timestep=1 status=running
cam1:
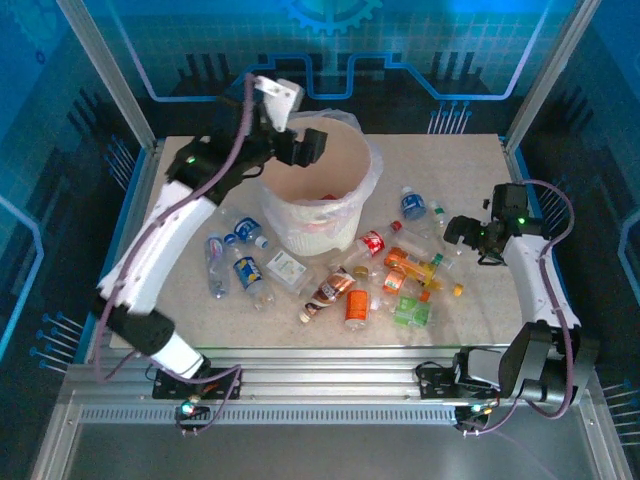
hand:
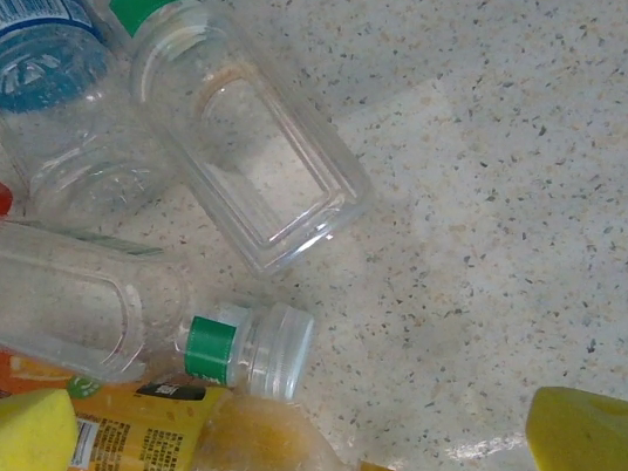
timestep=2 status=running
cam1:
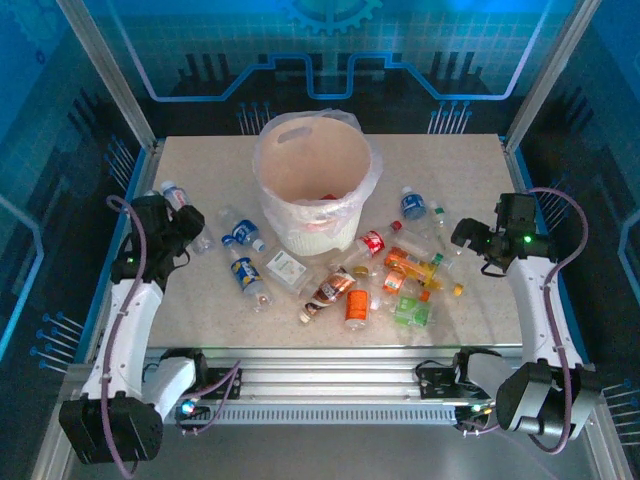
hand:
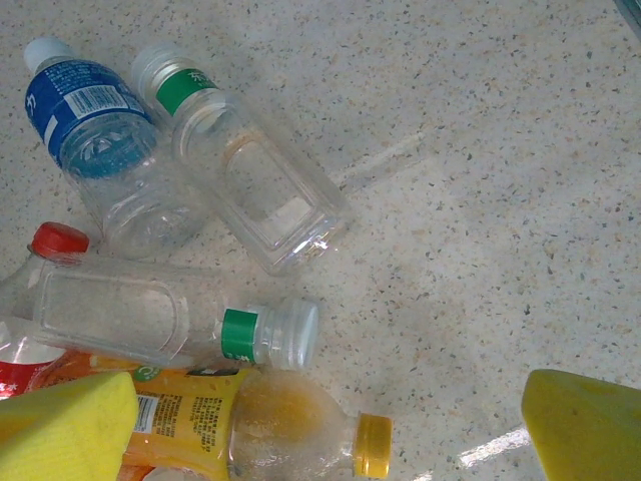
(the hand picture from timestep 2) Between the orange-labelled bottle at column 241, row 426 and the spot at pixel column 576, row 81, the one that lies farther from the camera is the spot at pixel column 576, row 81.
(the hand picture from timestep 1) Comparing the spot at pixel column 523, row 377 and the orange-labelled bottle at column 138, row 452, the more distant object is the spot at pixel column 523, row 377.
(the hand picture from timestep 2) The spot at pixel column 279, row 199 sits 0.205 metres from the camera.
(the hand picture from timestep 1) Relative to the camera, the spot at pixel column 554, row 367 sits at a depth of 0.209 metres.
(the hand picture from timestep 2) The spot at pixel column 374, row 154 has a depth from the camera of 0.254 metres.
